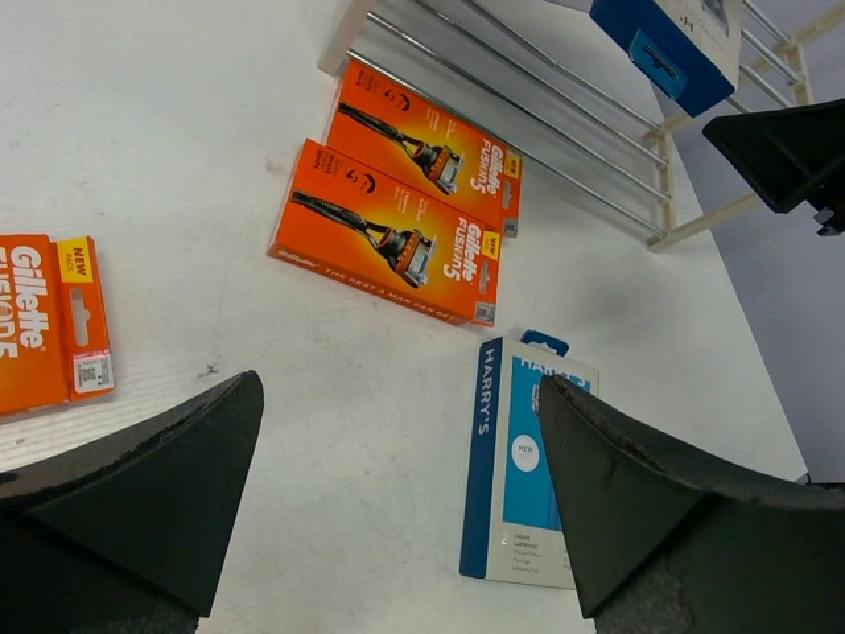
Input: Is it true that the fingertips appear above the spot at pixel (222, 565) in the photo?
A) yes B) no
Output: A)
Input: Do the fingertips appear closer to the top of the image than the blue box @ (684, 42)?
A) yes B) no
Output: B)
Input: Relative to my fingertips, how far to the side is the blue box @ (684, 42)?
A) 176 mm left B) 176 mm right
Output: B)
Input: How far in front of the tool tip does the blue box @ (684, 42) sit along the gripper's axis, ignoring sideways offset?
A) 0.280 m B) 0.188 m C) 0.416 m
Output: A)
